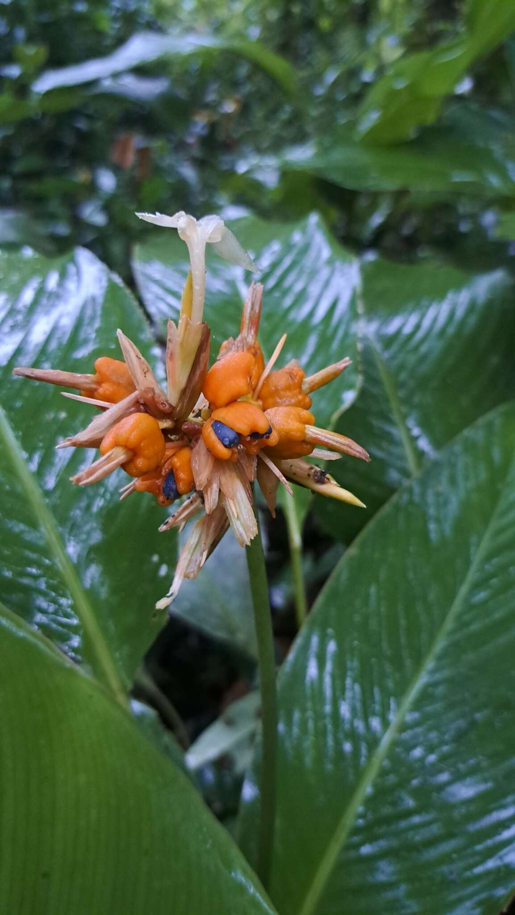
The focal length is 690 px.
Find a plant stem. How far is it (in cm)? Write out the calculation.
Location: (265, 704)
Endpoints: (260, 535), (265, 886)
Span in the image = √((265 - 260)² + (886 - 535)²) = 351 px
Real span ≈ 9.6 cm
Depth = focal length · real span / span in the image = 690 · 9.6 / 351 = 18.9 cm
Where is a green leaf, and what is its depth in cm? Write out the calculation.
Location: (158, 50)
Endpoints: (34, 81), (286, 61)
Span in the image = √((286 - 34)² + (81 - 61)²) = 253 px
Real span ≈ 16.7 cm
Depth = focal length · real span / span in the image = 690 · 16.7 / 253 = 45.5 cm
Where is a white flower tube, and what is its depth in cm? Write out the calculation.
Location: (198, 248)
Endpoints: (179, 211), (201, 319)
Span in the image = √((201 - 179)² + (319 - 211)²) = 110 px
Real span ≈ 2.4 cm
Depth = focal length · real span / span in the image = 690 · 2.4 / 110 = 15.1 cm
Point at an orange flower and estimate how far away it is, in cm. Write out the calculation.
Location: (207, 413)
Endpoints: (152, 216), (240, 543)
Span in the image = √((240 - 152)² + (543 - 216)²) = 339 px
Real span ≈ 7.7 cm
Depth = focal length · real span / span in the image = 690 · 7.7 / 339 = 15.7 cm
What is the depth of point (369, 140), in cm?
43.5
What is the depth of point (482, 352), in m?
0.375
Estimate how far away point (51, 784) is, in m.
0.163
